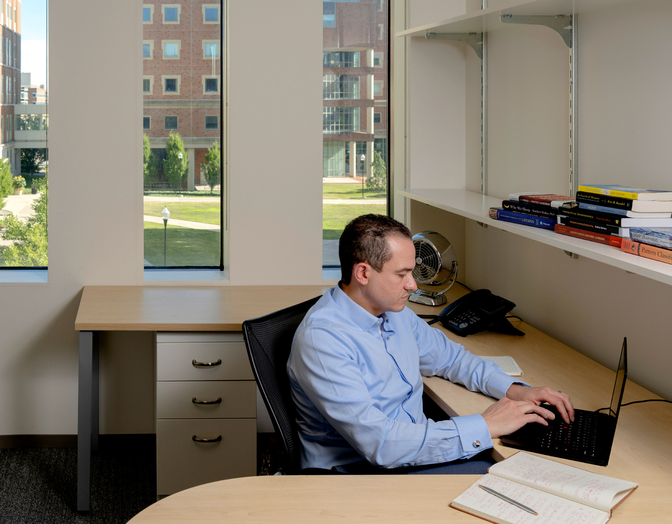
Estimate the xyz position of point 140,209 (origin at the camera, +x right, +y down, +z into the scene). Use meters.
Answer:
(-0.96, -0.26, 3.01)

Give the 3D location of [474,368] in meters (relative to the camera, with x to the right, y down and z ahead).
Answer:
(0.42, 0.32, 1.85)

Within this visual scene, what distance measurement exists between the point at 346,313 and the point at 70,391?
2.02 metres

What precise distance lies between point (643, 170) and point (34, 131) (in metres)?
2.85

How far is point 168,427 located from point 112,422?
90 cm

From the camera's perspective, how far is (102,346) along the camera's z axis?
3121 mm

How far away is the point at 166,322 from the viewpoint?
2.38 metres

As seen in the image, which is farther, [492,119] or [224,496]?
[492,119]

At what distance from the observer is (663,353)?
1.75 m

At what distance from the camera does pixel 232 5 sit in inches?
116

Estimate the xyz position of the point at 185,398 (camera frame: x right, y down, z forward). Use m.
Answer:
(-0.60, 0.55, 2.43)

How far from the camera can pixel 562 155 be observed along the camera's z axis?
7.25 ft

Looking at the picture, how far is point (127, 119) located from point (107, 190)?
0.36m

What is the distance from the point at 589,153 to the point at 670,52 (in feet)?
1.44

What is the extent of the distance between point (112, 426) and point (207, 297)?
94cm

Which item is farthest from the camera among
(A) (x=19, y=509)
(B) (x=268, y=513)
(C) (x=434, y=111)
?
(C) (x=434, y=111)

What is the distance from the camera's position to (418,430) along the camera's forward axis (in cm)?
150

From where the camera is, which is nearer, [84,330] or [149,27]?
[84,330]

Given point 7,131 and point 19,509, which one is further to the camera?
point 7,131

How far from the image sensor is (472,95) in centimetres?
306

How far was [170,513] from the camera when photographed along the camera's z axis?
1136 mm

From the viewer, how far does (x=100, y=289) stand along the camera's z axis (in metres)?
2.95

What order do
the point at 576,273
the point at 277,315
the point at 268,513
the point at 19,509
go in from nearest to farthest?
1. the point at 268,513
2. the point at 277,315
3. the point at 576,273
4. the point at 19,509
